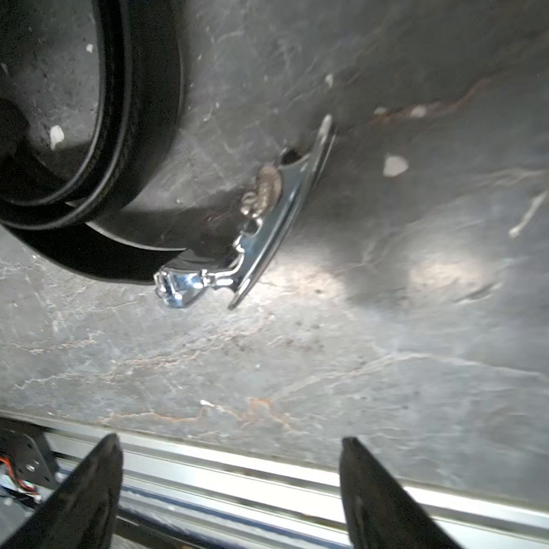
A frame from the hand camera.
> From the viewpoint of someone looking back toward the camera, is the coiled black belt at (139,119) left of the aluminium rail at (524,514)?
no
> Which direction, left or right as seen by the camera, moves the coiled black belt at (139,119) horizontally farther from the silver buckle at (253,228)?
left
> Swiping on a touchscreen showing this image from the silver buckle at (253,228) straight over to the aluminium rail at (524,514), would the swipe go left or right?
right
